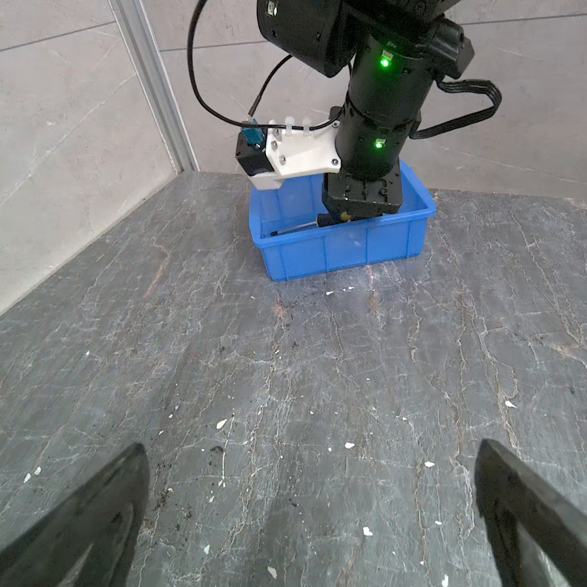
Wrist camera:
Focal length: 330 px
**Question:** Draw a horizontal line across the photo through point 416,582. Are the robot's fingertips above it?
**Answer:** yes

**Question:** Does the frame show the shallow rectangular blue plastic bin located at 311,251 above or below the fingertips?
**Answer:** above

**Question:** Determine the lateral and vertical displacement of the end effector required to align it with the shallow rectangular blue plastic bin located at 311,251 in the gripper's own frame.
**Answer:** 0.3 cm right; 4.3 cm down

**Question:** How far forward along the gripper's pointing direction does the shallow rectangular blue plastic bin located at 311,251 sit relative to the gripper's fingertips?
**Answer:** 27.1 cm

